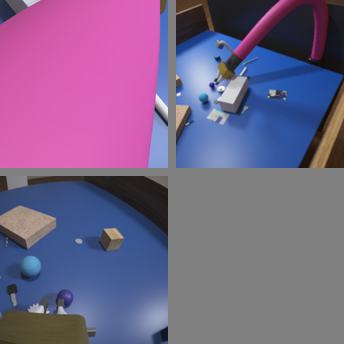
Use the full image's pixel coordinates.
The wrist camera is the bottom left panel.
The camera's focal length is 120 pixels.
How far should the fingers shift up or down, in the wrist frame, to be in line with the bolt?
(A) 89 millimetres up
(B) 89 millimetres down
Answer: A
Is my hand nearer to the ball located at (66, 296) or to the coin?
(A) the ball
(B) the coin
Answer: A
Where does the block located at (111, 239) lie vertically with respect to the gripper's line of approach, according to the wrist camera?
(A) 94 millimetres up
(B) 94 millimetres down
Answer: A
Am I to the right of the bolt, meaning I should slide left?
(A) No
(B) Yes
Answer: B
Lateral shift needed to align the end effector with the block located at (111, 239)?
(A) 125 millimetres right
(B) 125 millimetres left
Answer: A
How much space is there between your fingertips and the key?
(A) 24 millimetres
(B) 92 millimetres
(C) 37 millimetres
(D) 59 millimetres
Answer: B
